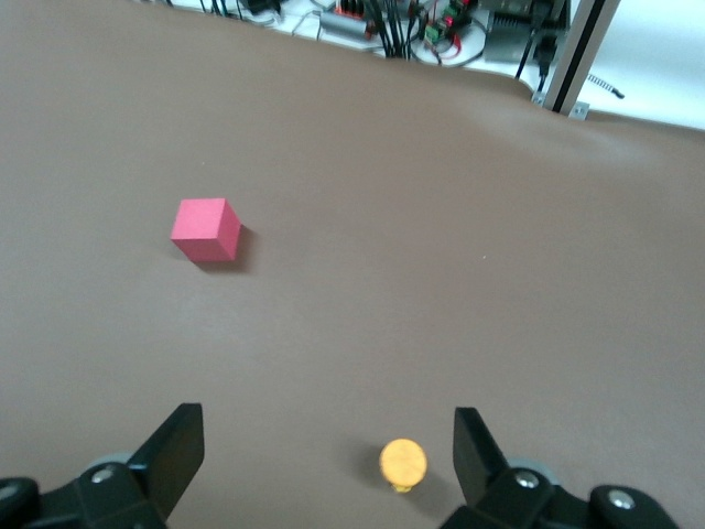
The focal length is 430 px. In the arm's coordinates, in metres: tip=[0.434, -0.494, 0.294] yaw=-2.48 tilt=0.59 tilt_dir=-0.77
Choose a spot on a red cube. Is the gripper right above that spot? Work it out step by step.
Red cube: pixel (206, 230)
Spot straight below the gripper: (376, 471)
Gap right in the image ≈ -0.191 m
Gap up in the image ≈ 0.261 m
Image right, in the arm's axes = (cos(yaw), sin(yaw)) = (cos(-2.48), sin(-2.48)) = (-0.789, -0.614)
Image up, in the arm's axes = (-sin(yaw), cos(yaw)) = (0.614, -0.789)
Move = gap right × image right + gap up × image up = -0.191 × (-0.789, -0.614) + 0.261 × (0.614, -0.789) = (0.311, -0.089) m
Target = tip + move = (0.434, -0.494) + (0.311, -0.089) = (0.745, -0.583) m
Length of the move = √(0.311² + (-0.089)²) = 0.323 m
Lined up (within 0.02 m)? 0.323 ≥ 0.02, so no
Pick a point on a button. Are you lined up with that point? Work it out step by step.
Button: pixel (402, 464)
Spot straight below the gripper: (376, 471)
Gap right in the image ≈ 0.026 m
Gap up in the image ≈ 0.001 m
Image right, in the arm's axes = (cos(yaw), sin(yaw)) = (cos(-2.48), sin(-2.48)) = (-0.789, -0.614)
Image up, in the arm's axes = (-sin(yaw), cos(yaw)) = (0.614, -0.789)
Move = gap right × image right + gap up × image up = 0.026 × (-0.789, -0.614) + 0.001 × (0.614, -0.789) = (-0.020, -0.017) m
Target = tip + move = (0.434, -0.494) + (-0.020, -0.017) = (0.414, -0.511) m
Length of the move = √((-0.020)² + (-0.017)²) = 0.026 m
Lined up (within 0.02 m)? 0.026 ≥ 0.02, so no
